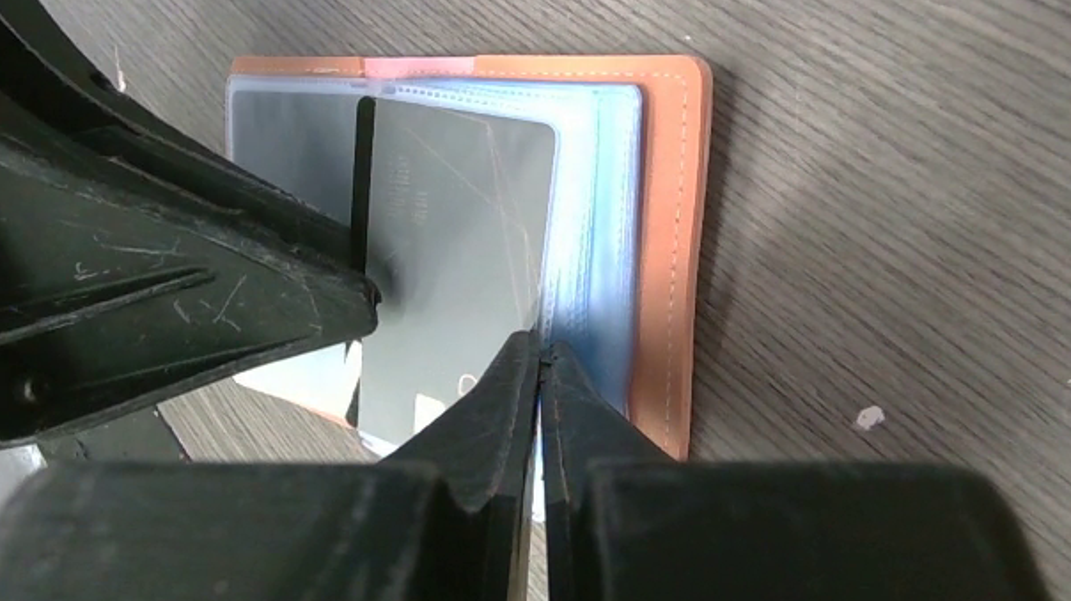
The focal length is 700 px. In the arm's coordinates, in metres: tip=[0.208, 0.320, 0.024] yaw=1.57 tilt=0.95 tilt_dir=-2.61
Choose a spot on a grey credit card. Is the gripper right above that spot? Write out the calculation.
Grey credit card: at (451, 185)
Spot straight below the gripper: (537, 352)
Offset right in the picture ≈ -0.022 m
Offset up in the picture ≈ 0.036 m
Picture right, in the arm's axes = (cos(yaw), sin(yaw)) = (cos(1.57), sin(1.57)) = (0.001, 1.000)
Picture up, in the arm's axes = (-sin(yaw), cos(yaw)) = (-1.000, 0.001)
Move = offset right × picture right + offset up × picture up = -0.022 × (0.001, 1.000) + 0.036 × (-1.000, 0.001) = (-0.036, -0.022) m
New position = tip + move = (0.208, 0.320) + (-0.036, -0.022) = (0.172, 0.298) m
Distance to move = √((-0.036)² + (-0.022)²) = 0.042 m
Lined up (within 0.02 m)? 0.042 ≥ 0.02, so no
